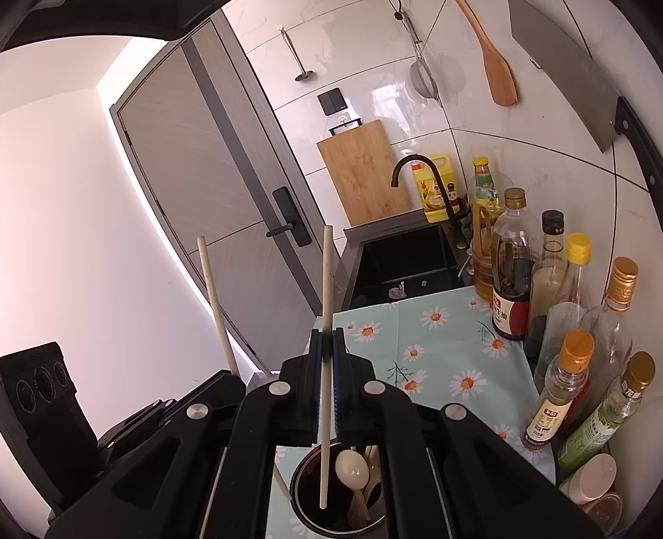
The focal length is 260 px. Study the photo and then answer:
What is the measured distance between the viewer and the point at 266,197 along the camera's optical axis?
3.611 feet

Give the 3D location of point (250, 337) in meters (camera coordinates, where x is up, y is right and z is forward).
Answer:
(-0.446, -0.529, 1.635)

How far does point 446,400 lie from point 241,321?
56.24 inches

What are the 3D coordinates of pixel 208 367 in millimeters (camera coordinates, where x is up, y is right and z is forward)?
(-621, -773, 1452)

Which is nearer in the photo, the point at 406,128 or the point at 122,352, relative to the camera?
the point at 406,128

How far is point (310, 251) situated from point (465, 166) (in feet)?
2.474

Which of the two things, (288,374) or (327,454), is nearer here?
(288,374)

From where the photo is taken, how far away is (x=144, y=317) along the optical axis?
1.136 metres

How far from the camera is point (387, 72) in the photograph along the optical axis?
71.6cm

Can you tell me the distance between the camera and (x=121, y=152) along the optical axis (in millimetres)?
1064

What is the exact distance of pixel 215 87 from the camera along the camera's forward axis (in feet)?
2.797

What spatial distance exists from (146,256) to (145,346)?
1.651 feet

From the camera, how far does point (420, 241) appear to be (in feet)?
3.091

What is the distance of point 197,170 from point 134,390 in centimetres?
116.5

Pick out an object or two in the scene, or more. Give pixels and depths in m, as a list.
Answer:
- black faucet [442, 188]: 0.757 m
- black sink [408, 262]: 0.993 m
- light blue daisy-print cloth [438, 344]: 0.458 m
- white soup spoon [351, 466]: 0.192 m
- bamboo cutting board [364, 171]: 0.918 m

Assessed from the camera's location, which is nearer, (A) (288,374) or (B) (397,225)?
(A) (288,374)

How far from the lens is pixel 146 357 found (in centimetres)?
108.3

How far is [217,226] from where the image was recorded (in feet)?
4.044
